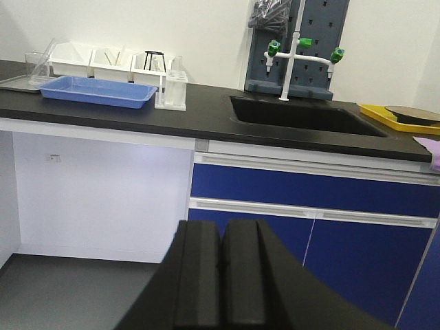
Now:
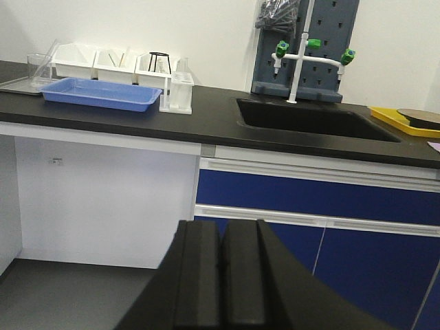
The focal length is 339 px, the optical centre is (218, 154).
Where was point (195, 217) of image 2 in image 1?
[190, 210]
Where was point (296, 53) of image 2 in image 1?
[288, 51]
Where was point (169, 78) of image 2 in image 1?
[164, 76]
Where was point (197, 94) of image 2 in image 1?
[192, 92]
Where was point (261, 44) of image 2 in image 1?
[254, 43]
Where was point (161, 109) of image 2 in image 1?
[156, 106]
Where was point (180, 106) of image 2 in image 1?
[175, 103]
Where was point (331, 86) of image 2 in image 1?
[322, 84]
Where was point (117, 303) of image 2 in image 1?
[114, 296]
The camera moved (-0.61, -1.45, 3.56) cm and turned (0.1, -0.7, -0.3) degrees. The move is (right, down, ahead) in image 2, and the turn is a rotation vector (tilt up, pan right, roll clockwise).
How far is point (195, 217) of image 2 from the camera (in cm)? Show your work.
Match in image 1: (190, 210)
Lens distortion: small
With the camera's turn undone = (190, 210) rotated by (-0.1, 0.7, 0.3) degrees = (194, 210)
Shift in y = 210 - 217 = -7 px, too small to triangulate
Estimated depth ≈ 96.9 cm
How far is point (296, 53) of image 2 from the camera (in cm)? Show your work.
Match in image 1: (288, 51)
Lens distortion: small
With the camera's turn undone = (288, 51) rotated by (-0.1, 0.7, 0.3) degrees = (293, 52)
Shift in x = 293 - 296 = -3 px, too small to triangulate
Estimated depth ≈ 151.3 cm
